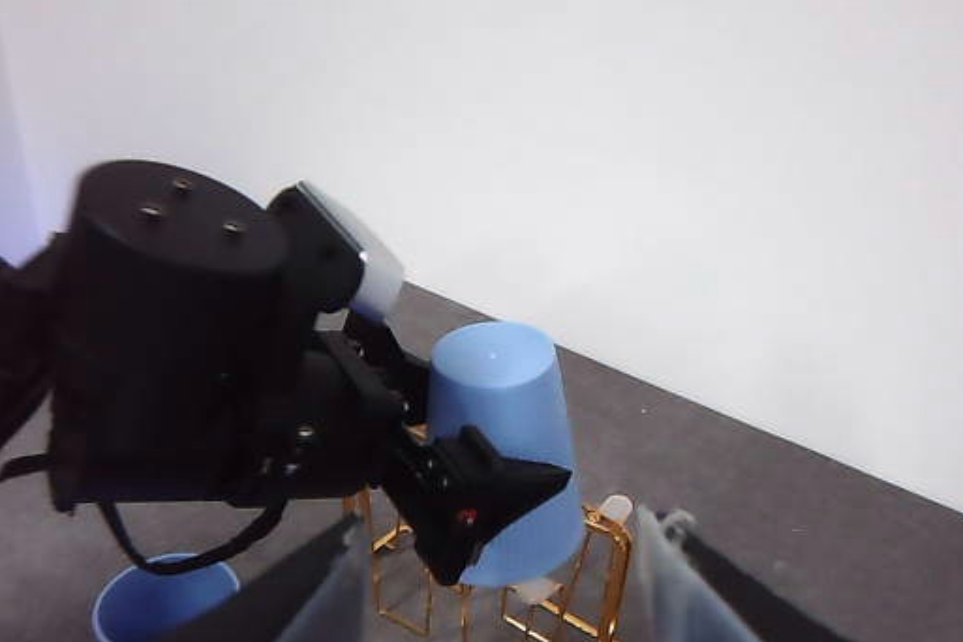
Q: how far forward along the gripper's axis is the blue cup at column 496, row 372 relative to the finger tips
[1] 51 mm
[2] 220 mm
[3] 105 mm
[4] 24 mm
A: [2]
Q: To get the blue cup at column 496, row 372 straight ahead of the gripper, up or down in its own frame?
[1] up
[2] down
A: [2]
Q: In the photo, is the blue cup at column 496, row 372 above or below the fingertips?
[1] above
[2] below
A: [1]
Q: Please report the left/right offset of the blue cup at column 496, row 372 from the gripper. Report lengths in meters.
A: Left by 0.011 m.
